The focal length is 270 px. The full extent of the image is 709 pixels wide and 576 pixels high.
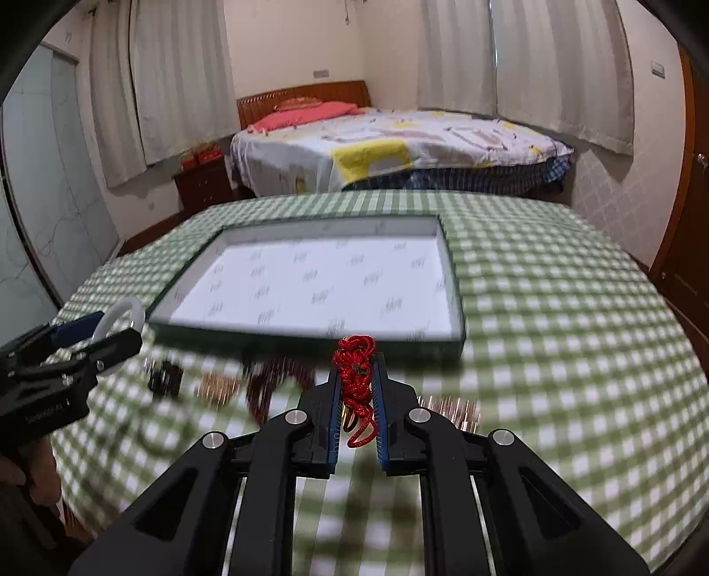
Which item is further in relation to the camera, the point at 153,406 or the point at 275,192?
the point at 275,192

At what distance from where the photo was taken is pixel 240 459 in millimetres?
63

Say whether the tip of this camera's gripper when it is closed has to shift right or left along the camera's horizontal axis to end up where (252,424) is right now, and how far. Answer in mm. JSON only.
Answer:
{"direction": "left", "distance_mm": 80}

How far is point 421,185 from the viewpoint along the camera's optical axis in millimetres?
685

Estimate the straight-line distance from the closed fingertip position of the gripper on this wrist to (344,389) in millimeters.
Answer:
20

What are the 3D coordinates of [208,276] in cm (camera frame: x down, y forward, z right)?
(-2.7, 34.0, -20.9)

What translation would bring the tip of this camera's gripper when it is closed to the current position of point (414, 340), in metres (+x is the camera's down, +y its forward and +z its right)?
(-0.006, 0.056, 0.039)

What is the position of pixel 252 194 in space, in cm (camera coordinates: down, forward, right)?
(-88.6, 213.0, -91.6)

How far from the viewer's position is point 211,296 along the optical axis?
306mm

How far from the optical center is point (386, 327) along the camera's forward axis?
0.781ft

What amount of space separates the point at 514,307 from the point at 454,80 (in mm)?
1966

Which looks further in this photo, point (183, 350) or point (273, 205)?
point (273, 205)

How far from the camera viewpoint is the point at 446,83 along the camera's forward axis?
1.45 meters

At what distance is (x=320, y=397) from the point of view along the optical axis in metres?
0.09

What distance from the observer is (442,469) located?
0.06 meters

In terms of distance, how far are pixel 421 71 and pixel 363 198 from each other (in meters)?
1.94

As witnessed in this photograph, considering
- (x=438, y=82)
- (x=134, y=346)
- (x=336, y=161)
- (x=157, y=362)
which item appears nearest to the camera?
(x=134, y=346)

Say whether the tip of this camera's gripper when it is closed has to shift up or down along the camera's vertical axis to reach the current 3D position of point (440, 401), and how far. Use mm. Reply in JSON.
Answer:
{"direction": "down", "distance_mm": 37}

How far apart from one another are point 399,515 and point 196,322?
0.28 metres

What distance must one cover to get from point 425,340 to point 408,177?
605 mm

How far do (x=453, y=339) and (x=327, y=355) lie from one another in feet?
0.33

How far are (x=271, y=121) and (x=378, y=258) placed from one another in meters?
2.10

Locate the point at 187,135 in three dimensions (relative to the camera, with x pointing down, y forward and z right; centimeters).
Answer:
(-137.7, 168.3, -146.4)

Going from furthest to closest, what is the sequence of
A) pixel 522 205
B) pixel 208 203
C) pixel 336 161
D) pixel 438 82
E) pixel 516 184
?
pixel 208 203 > pixel 438 82 > pixel 516 184 > pixel 336 161 > pixel 522 205

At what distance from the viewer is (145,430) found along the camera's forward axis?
6.57 inches

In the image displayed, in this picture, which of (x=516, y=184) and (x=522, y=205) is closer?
(x=522, y=205)

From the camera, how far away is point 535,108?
1014 millimetres
